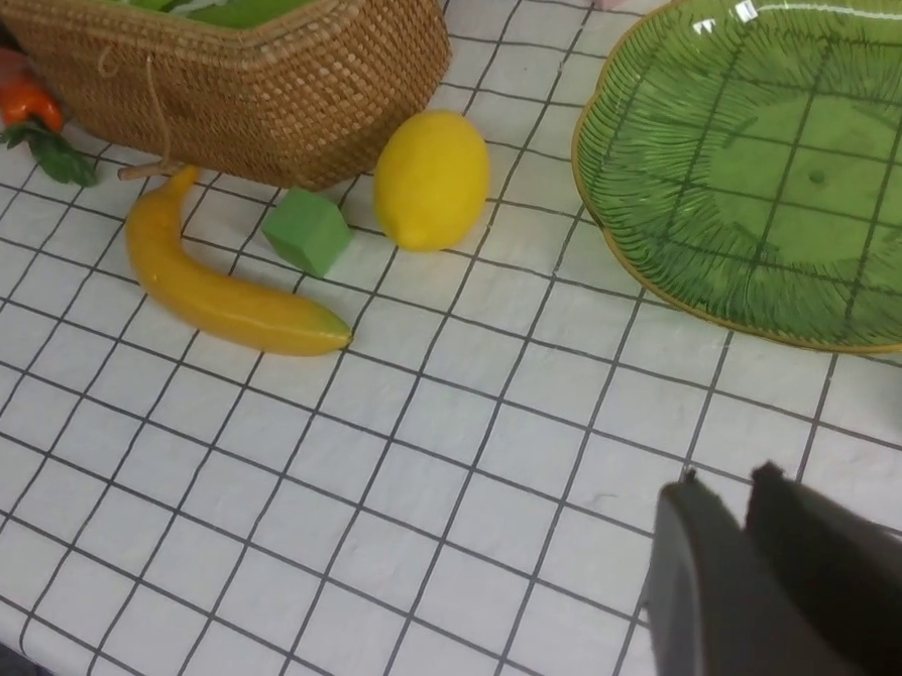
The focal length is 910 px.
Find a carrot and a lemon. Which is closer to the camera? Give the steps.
Carrot: at (25, 102), depth ≈ 62.9 cm
Lemon: at (434, 162), depth ≈ 50.2 cm
Depths: 50.2 < 62.9
Closer to the camera: lemon
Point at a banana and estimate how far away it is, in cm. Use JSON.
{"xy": [263, 319], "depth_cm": 52.5}
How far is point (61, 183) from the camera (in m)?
0.67
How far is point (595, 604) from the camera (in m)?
0.43
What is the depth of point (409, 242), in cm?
52.3
